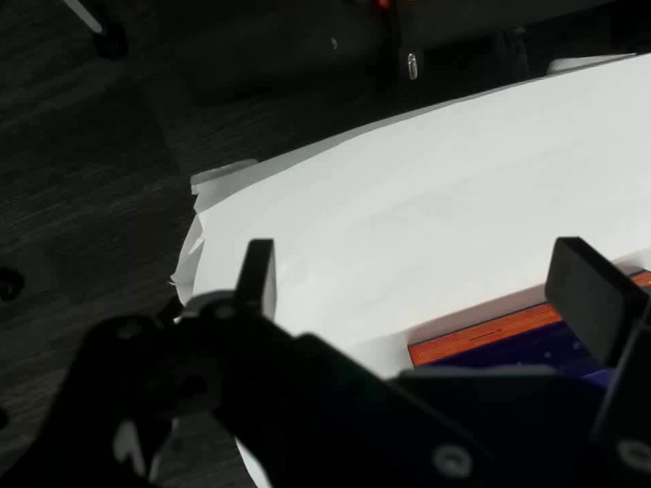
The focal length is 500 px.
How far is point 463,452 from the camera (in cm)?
6.8

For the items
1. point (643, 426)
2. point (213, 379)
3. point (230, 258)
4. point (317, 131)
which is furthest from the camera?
point (317, 131)

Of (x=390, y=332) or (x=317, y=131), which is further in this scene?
(x=317, y=131)

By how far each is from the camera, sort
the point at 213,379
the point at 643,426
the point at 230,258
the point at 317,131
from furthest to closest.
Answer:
the point at 317,131
the point at 230,258
the point at 213,379
the point at 643,426

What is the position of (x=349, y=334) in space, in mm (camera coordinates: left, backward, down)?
(-20, -400, 73)

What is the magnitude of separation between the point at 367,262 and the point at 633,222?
210 mm

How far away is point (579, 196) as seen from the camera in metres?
0.364

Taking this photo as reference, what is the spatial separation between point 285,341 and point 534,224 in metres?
0.324

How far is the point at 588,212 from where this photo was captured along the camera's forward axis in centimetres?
37.2

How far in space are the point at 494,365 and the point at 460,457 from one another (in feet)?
1.043

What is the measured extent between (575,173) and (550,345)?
0.126 m

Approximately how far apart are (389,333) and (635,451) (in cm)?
33.9

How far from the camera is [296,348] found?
0.093 meters

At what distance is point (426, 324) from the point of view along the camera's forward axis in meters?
0.405

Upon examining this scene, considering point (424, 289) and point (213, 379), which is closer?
point (213, 379)

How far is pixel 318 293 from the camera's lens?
37.6cm

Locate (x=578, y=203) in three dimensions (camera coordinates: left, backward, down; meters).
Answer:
(-0.188, -0.367, -0.030)

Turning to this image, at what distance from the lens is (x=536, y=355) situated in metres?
0.358

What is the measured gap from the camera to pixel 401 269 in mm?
377

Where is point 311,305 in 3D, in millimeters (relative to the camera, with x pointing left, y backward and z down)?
(10, -380, 47)

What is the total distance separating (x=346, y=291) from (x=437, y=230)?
0.270 feet

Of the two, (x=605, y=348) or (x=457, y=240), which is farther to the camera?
(x=457, y=240)

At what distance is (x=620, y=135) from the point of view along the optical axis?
1.112 feet
